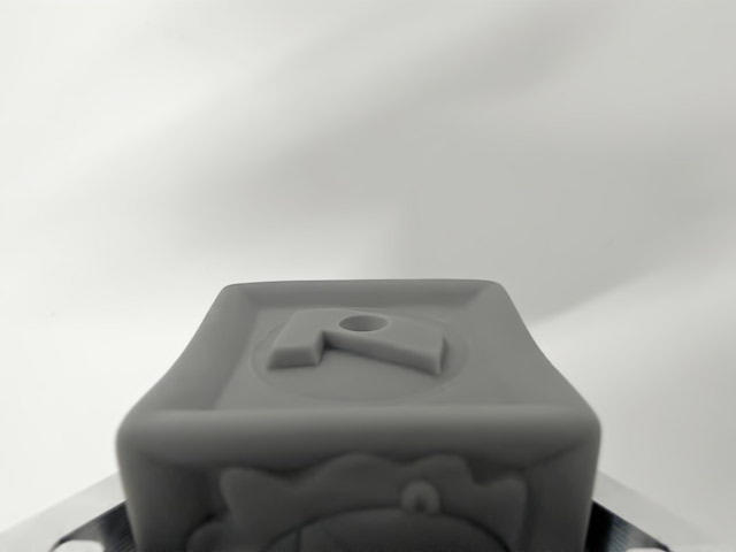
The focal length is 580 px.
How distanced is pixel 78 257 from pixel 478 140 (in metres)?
0.128

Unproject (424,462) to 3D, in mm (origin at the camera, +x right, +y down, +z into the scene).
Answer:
(6, 22, 70)

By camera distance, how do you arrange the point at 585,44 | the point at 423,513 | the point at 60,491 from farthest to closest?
the point at 60,491 → the point at 585,44 → the point at 423,513

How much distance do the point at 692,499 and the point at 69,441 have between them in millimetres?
218

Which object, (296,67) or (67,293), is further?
(67,293)

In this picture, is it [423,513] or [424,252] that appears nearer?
[423,513]

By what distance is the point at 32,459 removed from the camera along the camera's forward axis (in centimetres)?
20.5

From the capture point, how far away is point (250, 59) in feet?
0.544

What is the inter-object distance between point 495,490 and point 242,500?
3.1cm

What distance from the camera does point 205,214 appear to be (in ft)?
0.587

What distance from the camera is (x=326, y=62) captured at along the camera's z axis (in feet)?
0.544

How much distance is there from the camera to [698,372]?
192mm

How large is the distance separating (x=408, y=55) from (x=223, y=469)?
13.1 cm

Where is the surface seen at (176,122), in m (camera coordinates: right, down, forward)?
(-0.058, -0.045, 0.171)

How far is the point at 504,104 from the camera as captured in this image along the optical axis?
0.553 ft

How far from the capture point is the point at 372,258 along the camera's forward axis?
0.599 ft

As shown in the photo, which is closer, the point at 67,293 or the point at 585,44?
the point at 585,44

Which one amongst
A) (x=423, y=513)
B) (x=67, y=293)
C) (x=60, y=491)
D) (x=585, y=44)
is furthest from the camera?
(x=60, y=491)

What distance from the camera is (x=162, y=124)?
0.562 ft

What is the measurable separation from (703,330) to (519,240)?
6.7cm

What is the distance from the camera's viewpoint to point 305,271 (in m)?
0.184

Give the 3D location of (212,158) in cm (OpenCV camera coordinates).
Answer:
(-4.9, -3.6, 17.4)
